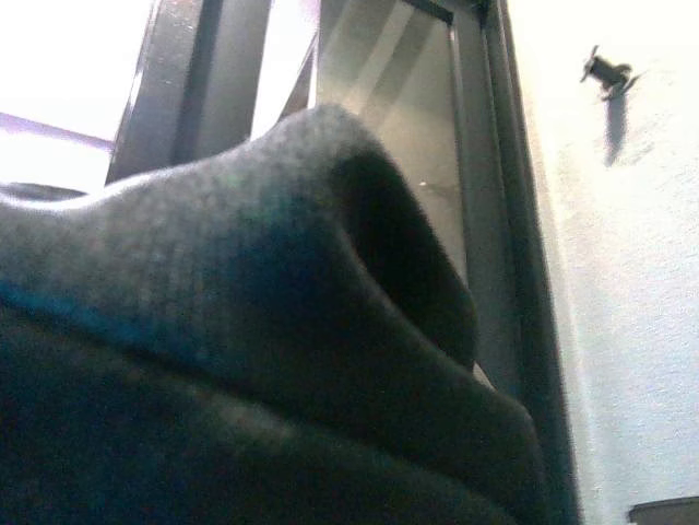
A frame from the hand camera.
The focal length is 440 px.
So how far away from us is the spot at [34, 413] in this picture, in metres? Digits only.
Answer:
0.07
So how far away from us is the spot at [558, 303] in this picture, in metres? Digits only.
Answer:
0.66
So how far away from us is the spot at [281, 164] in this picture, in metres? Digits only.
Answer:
0.08
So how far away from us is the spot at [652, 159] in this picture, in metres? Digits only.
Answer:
0.56
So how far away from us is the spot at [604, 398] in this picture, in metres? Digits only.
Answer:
0.55
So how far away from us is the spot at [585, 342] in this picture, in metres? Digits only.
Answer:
0.60
